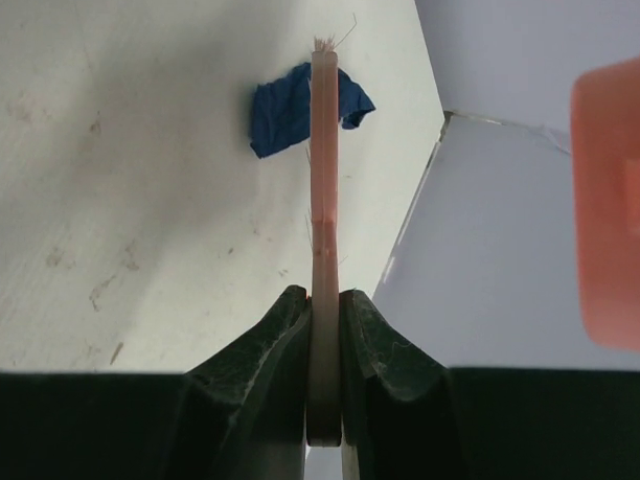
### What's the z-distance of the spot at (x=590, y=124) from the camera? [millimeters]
183

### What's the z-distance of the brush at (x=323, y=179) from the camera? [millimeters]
152

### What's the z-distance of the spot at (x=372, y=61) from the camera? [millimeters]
415

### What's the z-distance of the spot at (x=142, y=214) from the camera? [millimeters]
245

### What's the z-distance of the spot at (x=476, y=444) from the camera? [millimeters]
29

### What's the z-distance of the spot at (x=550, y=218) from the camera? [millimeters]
563

